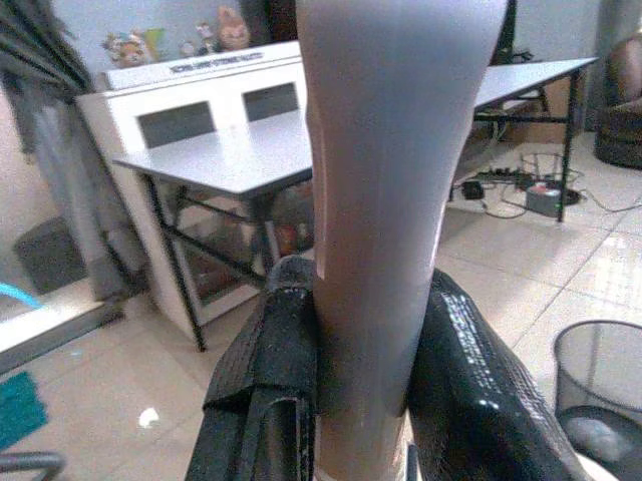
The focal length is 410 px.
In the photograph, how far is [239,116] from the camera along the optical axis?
49.69 inches

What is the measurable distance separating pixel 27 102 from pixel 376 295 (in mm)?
1502

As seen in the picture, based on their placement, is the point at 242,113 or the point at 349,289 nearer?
the point at 349,289

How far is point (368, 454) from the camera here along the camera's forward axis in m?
0.084

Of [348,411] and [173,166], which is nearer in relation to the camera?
[348,411]

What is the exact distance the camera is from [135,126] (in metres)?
1.083

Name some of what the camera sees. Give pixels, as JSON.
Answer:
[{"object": "broom handle", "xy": [386, 191]}]

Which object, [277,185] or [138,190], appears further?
[138,190]

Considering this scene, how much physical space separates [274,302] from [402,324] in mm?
22

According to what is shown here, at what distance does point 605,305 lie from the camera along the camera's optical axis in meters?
1.204

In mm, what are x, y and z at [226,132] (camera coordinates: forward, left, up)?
(1152, 280, 309)

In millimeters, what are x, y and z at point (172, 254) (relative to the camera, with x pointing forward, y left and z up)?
(1149, 431, -33)

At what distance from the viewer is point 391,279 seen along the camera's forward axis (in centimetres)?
6.1

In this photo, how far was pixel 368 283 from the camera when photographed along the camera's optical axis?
6.1 cm

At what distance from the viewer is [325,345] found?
7.1 cm

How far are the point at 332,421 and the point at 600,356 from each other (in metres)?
0.991

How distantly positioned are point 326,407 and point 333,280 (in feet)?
0.097

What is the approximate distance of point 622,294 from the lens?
123.3 centimetres
